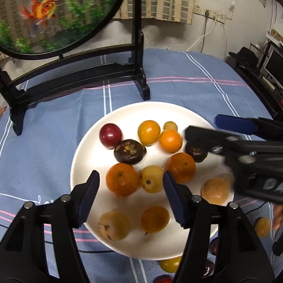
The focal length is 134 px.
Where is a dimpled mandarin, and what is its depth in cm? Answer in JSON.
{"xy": [123, 179], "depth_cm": 16.0}
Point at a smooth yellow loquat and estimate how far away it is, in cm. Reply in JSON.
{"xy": [151, 178], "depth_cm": 16.3}
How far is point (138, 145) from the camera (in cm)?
19.7
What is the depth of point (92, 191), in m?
0.10
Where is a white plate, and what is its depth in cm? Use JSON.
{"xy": [86, 156], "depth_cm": 19.9}
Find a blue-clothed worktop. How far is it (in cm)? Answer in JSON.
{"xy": [174, 71], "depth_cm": 33.6}
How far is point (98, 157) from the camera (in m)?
0.21
